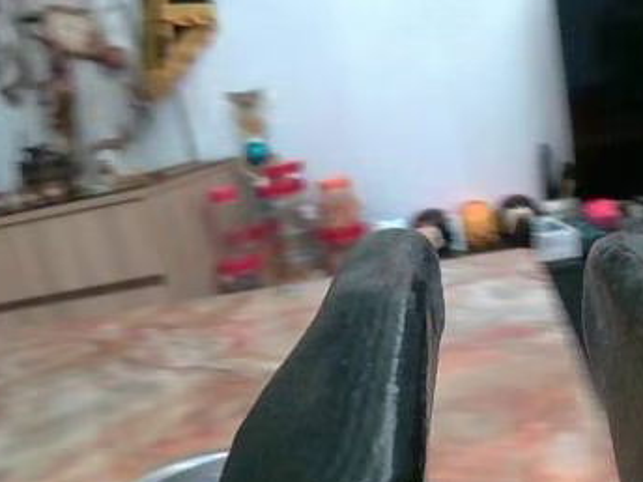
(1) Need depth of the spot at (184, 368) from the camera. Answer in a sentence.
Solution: The distance from the camera to the spot at (184, 368) comes out to 0.857 metres.
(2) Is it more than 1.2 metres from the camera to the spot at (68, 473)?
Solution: No.
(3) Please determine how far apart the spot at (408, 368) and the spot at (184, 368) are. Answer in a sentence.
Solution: The vector from the spot at (408, 368) to the spot at (184, 368) has a length of 0.818 metres.
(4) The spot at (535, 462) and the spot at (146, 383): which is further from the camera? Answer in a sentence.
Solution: Of the spot at (535, 462) and the spot at (146, 383), the one with the larger depth is the spot at (146, 383).
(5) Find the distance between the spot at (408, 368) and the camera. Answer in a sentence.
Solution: The spot at (408, 368) lies at roughly 0.066 metres from the camera.
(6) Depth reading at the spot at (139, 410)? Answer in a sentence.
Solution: The distance from the camera to the spot at (139, 410) comes out to 0.751 metres.
